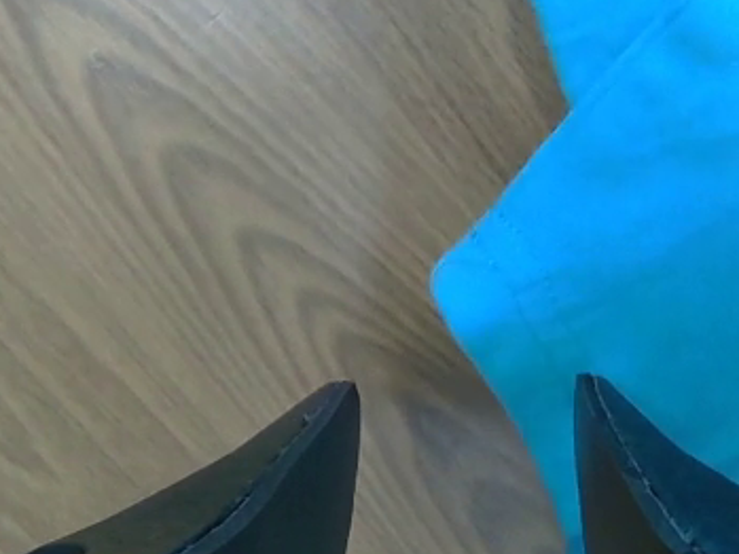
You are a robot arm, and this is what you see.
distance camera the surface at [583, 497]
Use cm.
13.8 cm
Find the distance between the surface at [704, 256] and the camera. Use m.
0.137 m
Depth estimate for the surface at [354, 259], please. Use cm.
15.7 cm
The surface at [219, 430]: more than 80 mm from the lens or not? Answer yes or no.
yes
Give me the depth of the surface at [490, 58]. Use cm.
13.9 cm
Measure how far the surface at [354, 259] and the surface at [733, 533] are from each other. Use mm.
95 mm
